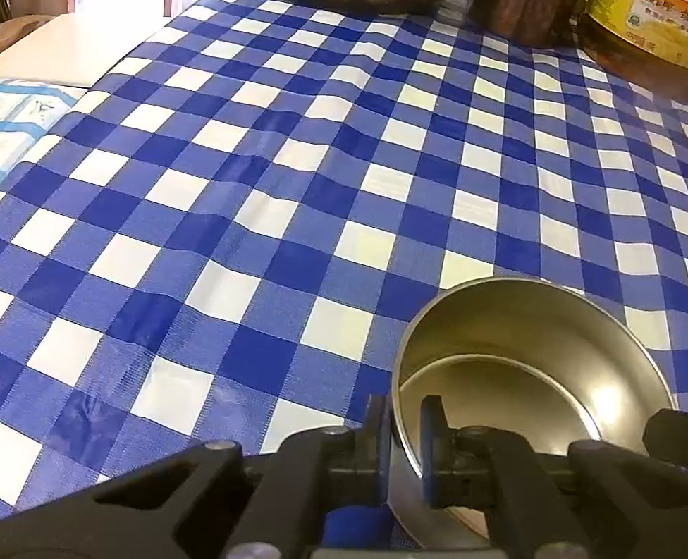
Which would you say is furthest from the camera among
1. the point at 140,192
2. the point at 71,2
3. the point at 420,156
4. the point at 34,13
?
the point at 34,13

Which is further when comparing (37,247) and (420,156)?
(420,156)

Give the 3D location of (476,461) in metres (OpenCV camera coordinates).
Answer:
(0.026, 0.037, 0.100)

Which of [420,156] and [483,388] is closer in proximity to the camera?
[483,388]

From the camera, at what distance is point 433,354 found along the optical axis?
198 mm

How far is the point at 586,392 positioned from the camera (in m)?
0.20

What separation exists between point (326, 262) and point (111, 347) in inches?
4.42

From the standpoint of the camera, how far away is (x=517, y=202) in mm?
319

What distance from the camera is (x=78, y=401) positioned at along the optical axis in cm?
19.4

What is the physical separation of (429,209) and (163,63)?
0.24 meters

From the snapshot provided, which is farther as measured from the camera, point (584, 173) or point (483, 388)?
point (584, 173)

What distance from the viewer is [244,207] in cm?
27.8

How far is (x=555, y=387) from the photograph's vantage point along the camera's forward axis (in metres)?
0.20

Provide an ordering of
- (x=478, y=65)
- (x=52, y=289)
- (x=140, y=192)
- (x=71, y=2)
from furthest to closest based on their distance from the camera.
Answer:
(x=71, y=2) → (x=478, y=65) → (x=140, y=192) → (x=52, y=289)

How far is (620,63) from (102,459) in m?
0.58

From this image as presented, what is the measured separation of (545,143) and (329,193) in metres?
0.19

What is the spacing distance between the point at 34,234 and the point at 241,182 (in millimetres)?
121

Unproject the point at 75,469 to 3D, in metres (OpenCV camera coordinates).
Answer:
(-0.106, 0.072, 0.175)

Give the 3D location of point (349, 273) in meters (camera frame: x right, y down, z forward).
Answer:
(0.003, -0.003, 0.260)

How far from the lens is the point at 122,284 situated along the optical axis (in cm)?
23.5

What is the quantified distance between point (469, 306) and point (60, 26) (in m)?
1.44

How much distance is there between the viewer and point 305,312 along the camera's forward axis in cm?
24.0

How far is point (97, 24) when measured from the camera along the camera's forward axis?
3.854 ft
